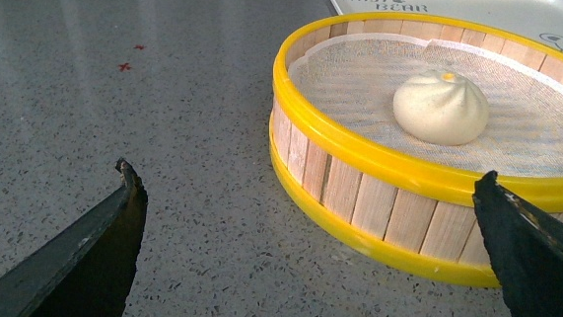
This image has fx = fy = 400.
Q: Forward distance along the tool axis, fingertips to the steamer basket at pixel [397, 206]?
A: roughly 60 millimeters
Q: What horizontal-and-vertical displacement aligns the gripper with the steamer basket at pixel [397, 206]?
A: right 50 millimeters / down 67 millimeters
